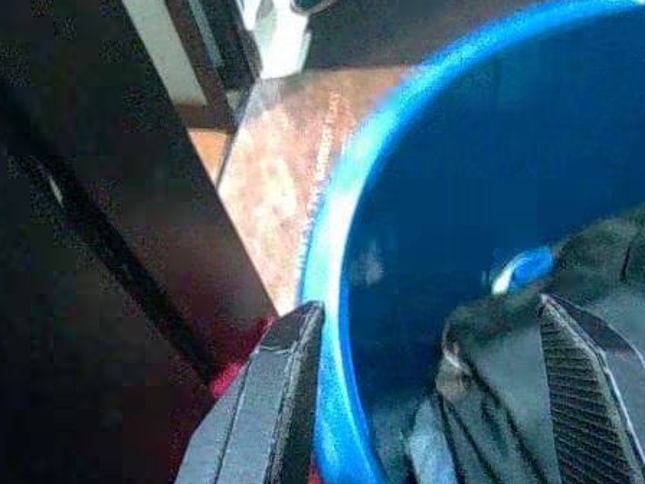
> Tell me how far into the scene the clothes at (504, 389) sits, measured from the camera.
approx. 25.2 cm
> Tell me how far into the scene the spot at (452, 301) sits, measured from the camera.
approx. 30.7 cm
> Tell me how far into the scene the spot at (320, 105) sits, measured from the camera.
approx. 101.3 cm
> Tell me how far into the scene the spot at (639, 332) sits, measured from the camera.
approx. 24.6 cm
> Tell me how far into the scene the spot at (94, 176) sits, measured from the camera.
approx. 26.4 cm
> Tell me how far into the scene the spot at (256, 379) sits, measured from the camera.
approx. 8.5 cm
